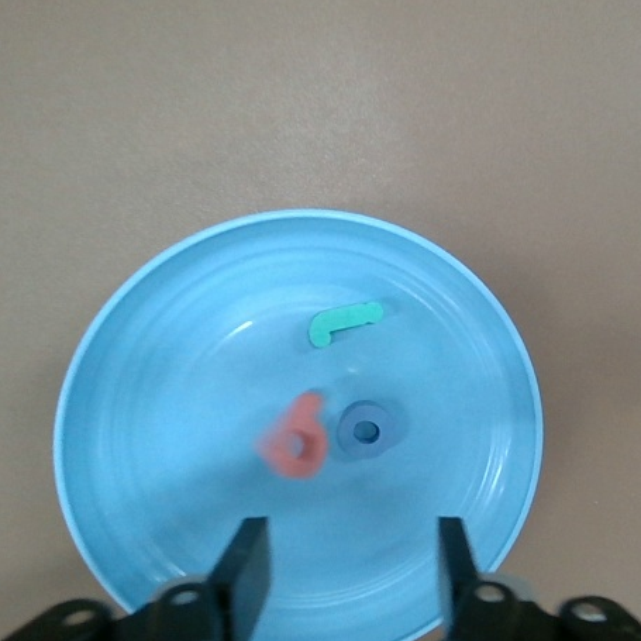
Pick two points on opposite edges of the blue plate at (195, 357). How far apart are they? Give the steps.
Actual size ≈ 19.7 cm
Edges: (86, 331), (514, 538)
Size in the image = √((514 - 86)² + (538 - 331)²) = 475 px
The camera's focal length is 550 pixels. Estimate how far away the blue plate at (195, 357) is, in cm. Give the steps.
Depth = focal length × actual size / size in the image = 550 × 19.7 / 475 = 22.8 cm
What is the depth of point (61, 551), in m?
0.236
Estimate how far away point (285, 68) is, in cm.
22.1
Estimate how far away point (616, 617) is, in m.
0.105
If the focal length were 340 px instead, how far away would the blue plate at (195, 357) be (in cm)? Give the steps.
Depth = focal length × actual size / size in the image = 340 × 19.7 / 475 = 14.1 cm
